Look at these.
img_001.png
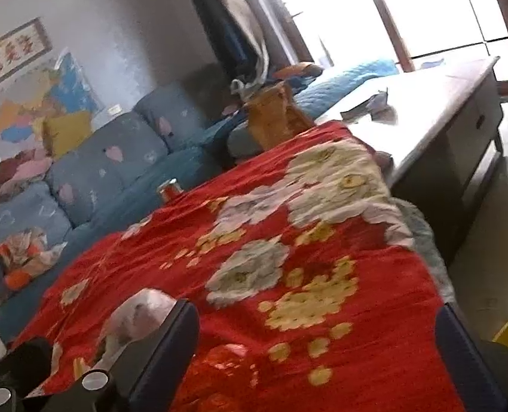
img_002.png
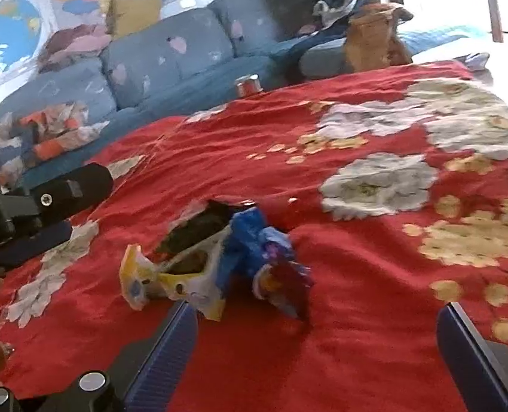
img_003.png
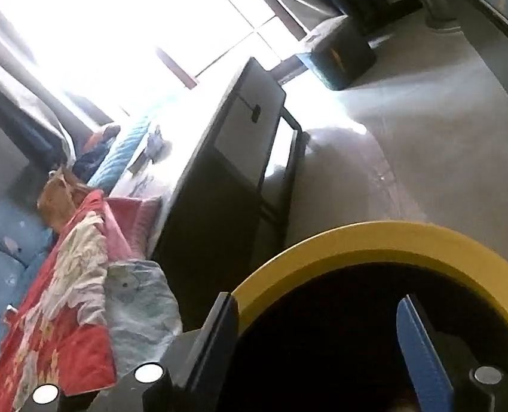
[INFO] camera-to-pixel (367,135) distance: 1.2 m.
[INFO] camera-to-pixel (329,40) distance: 1.4 m.
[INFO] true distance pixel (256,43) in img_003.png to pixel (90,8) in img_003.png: 1.2 m.
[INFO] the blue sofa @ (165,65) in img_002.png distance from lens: 2.4 m.
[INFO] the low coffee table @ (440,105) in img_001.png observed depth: 1.0 m.
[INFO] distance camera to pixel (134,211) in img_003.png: 0.8 m.
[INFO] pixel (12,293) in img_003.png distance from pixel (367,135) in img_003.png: 2.6 m.
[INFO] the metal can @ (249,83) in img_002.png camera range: 0.9 m.
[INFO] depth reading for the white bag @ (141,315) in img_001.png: 0.3 m.
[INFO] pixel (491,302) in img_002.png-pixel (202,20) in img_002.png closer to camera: Pixel (491,302) in img_002.png.
